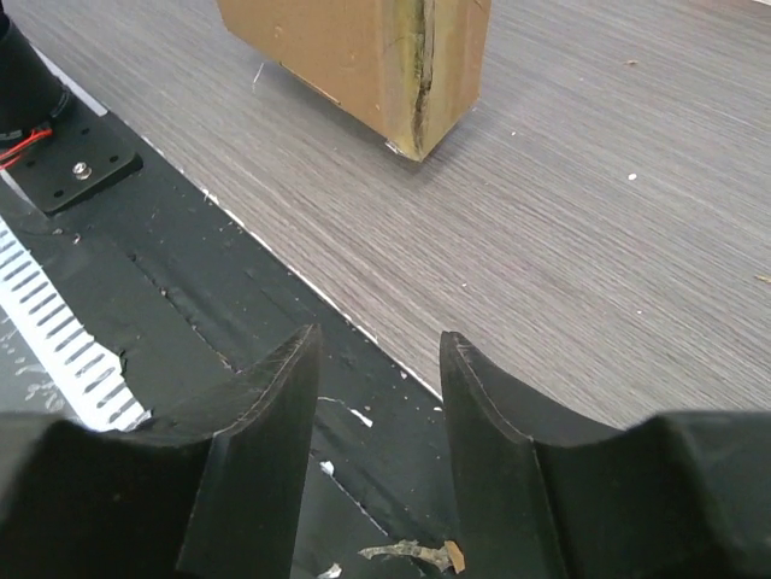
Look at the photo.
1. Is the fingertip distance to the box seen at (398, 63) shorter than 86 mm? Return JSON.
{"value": false}
